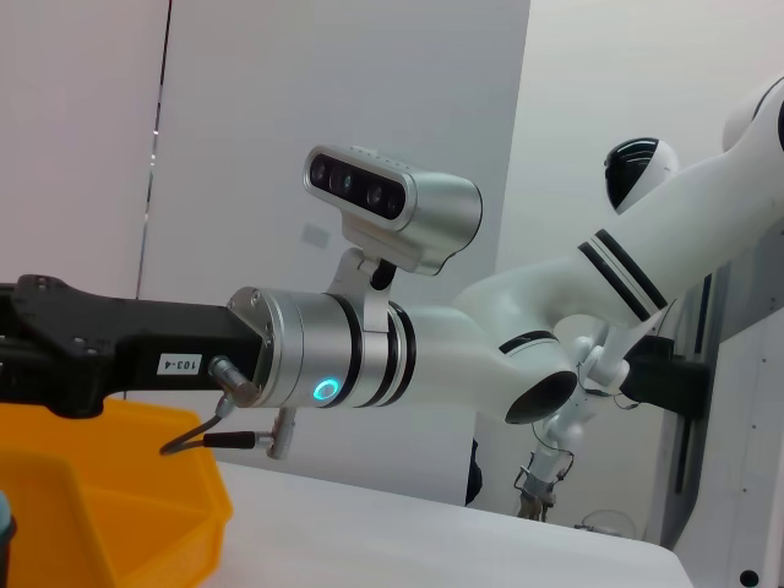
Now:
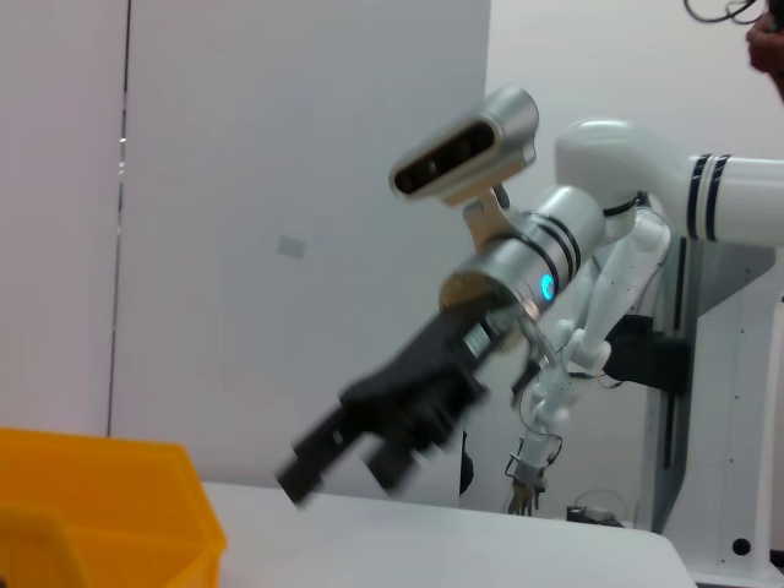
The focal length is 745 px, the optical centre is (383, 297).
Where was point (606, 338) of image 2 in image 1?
[625, 357]
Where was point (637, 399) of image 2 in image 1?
[653, 423]
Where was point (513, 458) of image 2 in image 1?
[523, 471]
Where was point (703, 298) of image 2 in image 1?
[727, 324]
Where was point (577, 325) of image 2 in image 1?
[596, 342]
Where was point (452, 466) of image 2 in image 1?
[460, 464]
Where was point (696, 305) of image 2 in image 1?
[718, 331]
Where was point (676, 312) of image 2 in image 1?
[698, 337]
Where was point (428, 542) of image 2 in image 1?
[431, 534]
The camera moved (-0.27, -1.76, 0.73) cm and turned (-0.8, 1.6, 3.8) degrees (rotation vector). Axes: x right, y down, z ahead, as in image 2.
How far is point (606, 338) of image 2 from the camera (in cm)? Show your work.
Match in image 1: (625, 357)
Lens distortion: small
Without the rotation = (625, 357) rotated by (0.8, -1.6, -3.8) degrees = (605, 331)
Parallax in y = 331 - 338 = -7 px, too small to triangulate
Depth ~ 196.2 cm
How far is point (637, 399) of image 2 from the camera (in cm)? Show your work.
Match in image 1: (653, 423)
Lens distortion: small
Without the rotation = (653, 423) rotated by (0.8, -1.6, -3.8) degrees = (636, 394)
Parallax in y = 394 - 399 = -5 px, too small to triangulate
Depth ~ 217.1 cm
